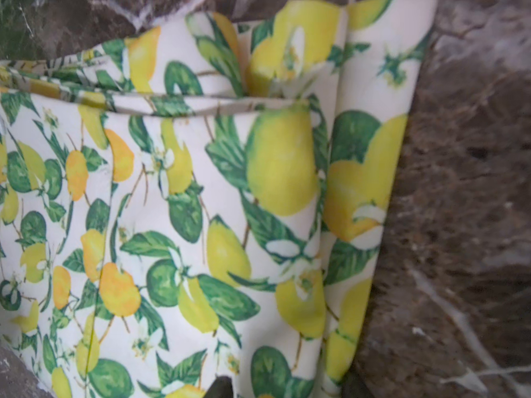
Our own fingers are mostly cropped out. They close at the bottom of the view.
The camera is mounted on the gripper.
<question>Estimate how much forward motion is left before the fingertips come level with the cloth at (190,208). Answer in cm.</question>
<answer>around 2.5 cm</answer>
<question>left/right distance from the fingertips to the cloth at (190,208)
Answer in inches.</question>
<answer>left: 1.3 in</answer>
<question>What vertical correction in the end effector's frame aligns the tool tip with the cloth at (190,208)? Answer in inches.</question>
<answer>up: 2.1 in</answer>
